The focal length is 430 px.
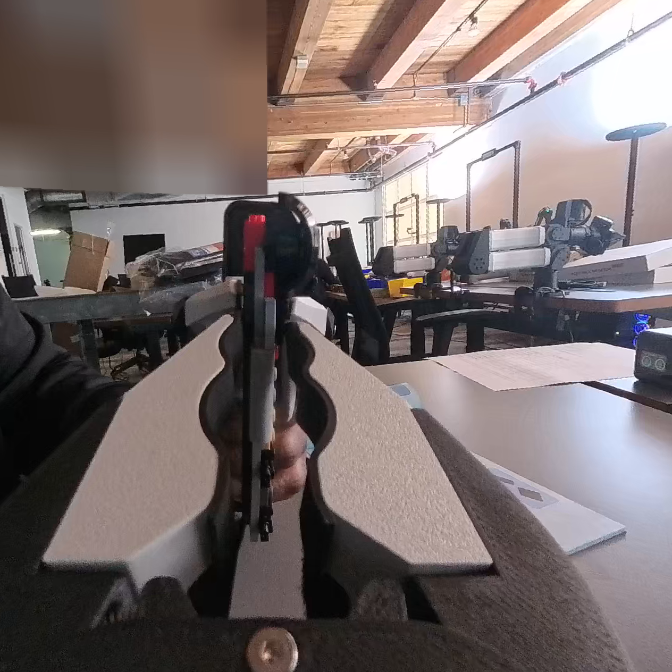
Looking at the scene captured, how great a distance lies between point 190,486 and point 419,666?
4.3 centimetres

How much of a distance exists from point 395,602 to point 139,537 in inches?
1.54

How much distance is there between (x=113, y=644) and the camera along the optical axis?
45 millimetres

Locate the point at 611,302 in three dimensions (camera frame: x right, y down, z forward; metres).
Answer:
(0.657, -0.075, 1.178)

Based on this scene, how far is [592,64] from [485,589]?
5844 mm

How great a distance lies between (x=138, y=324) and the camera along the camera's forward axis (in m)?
2.328

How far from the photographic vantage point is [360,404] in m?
0.097

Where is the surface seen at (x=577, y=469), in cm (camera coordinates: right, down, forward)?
(17.9, 10.4, 35.3)

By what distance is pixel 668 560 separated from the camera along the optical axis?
25.2cm

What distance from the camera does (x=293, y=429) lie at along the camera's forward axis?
10.01 inches

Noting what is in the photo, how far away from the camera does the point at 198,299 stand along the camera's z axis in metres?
0.183

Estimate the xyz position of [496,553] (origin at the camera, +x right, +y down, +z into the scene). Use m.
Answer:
(0.024, 0.034, 0.069)

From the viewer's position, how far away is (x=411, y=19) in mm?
4721

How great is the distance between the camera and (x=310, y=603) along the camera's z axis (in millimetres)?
212

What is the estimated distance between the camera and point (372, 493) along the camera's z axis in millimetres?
76

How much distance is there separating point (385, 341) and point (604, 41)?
16.170 ft

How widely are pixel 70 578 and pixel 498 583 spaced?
0.204ft

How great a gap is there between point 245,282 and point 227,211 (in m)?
0.183
